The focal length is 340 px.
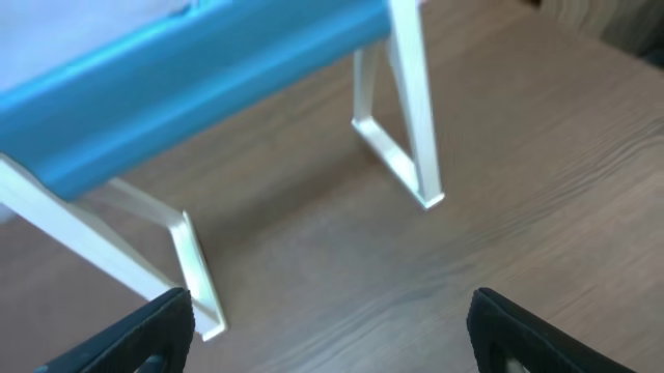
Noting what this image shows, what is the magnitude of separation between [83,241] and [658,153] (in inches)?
22.49

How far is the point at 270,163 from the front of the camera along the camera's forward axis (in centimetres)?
48.5

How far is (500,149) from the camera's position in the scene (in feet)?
1.39

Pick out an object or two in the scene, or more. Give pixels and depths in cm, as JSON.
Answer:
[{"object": "blue-and-white stand", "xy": [187, 72], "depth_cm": 20.4}]

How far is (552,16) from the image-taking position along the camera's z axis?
20.95 inches

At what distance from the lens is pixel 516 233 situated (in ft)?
1.21

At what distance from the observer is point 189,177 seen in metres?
0.50

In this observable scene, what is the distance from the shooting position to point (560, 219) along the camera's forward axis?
36.6 centimetres

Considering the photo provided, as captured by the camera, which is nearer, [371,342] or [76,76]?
[76,76]

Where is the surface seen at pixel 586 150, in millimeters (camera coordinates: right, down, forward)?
(306, -45, 402)

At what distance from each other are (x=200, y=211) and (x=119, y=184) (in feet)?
0.49

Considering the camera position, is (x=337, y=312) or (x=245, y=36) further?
(x=337, y=312)

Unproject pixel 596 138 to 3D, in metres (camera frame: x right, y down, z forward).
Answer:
(0.322, -0.061, 0.408)

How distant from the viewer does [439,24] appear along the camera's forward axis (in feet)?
1.88

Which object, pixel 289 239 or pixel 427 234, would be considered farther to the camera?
pixel 289 239

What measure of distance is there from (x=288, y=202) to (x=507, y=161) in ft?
0.91

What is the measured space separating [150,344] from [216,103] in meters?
0.18

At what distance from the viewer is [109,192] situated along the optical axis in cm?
30.1
